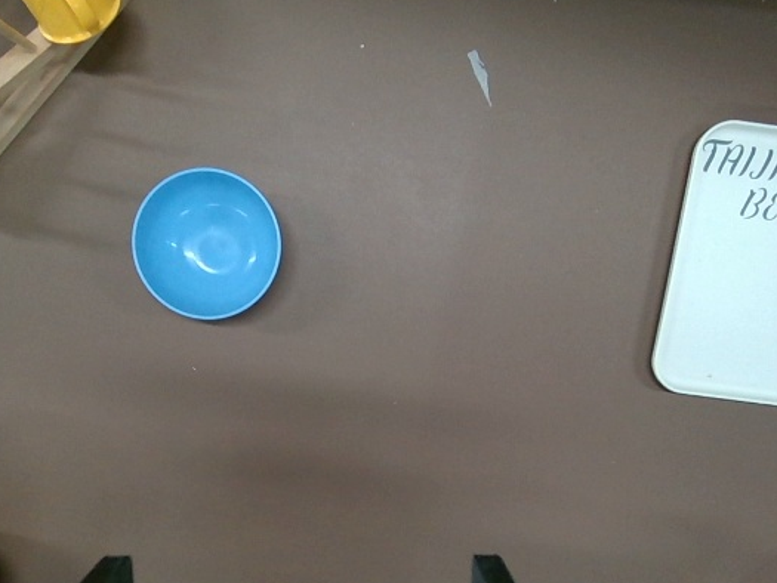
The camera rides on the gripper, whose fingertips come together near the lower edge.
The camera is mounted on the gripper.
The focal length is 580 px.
To aim at the blue bowl at 207,243, where should the TCP go, across and up or down?
The offset is 0.12 m to the left and 0.13 m up.
How far in front of the end effector tip, along its axis, is the blue bowl at 207,243?
0.40 m along the approach axis.
